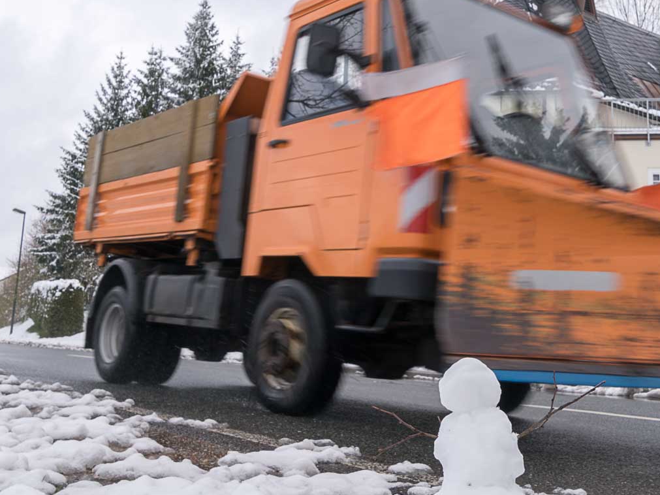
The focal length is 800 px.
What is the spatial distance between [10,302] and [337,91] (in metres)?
41.6

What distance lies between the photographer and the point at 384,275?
4208 millimetres

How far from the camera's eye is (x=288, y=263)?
5305 mm

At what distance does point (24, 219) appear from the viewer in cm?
4358

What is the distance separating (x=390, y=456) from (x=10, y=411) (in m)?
2.06

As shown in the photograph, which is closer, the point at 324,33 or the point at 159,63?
the point at 324,33

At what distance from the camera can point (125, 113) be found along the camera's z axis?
3890cm

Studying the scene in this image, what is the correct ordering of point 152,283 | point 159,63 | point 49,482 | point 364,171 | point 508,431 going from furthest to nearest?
point 159,63
point 152,283
point 364,171
point 49,482
point 508,431

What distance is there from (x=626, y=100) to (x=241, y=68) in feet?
58.1

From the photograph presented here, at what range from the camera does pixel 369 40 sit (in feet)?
15.6

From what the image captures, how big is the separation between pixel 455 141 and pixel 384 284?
0.84m

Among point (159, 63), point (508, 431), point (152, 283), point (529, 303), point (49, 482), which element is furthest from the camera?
point (159, 63)

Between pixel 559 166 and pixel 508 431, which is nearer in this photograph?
pixel 508 431

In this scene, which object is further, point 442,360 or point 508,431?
point 442,360

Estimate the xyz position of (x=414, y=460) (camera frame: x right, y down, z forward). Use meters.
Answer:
(0.40, 1.00, 3.86)

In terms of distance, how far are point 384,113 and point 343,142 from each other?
14.9 inches

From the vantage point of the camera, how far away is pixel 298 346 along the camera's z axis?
5090 mm

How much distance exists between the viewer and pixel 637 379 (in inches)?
138

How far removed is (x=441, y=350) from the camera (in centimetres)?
401

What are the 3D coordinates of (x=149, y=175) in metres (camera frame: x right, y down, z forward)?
(-1.52, -0.62, 6.87)

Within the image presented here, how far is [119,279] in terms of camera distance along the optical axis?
7500 millimetres

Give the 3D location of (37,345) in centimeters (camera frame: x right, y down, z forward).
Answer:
(-758, 249, 2187)

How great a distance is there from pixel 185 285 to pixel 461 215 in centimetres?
305
